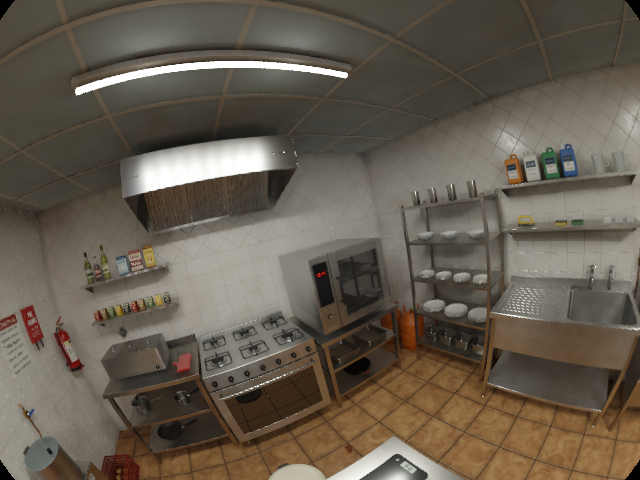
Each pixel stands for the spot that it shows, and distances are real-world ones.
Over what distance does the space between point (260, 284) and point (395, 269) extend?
1.722 m

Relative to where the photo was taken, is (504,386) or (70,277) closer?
(504,386)

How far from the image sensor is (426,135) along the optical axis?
6.763 ft

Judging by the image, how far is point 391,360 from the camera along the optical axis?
2.177 metres

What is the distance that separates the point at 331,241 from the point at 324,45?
1.995 metres

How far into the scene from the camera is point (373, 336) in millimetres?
2212

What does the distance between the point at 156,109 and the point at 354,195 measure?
2348 mm

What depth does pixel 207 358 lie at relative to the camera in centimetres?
154.4

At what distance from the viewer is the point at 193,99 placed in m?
0.906

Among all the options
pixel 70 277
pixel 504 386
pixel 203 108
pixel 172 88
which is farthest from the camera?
pixel 70 277

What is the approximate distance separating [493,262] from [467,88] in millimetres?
1512

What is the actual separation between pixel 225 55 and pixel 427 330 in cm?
284.0

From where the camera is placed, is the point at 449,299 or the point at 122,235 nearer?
the point at 122,235

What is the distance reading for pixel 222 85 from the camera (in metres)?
0.890

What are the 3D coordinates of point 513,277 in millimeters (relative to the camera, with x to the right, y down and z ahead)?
(1721, 333, 1565)

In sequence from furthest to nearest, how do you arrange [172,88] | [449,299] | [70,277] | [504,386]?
1. [449,299]
2. [70,277]
3. [504,386]
4. [172,88]

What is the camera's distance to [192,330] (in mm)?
1896

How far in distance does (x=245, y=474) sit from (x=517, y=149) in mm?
3368

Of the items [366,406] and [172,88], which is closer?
[172,88]

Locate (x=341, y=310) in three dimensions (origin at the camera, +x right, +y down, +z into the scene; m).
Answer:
(0.176, 0.577, 1.852)

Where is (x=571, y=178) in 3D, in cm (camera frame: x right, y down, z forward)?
(163.9, -40.1, 84.6)

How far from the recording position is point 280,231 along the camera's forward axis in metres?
2.366

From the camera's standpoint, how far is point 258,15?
20.24 inches
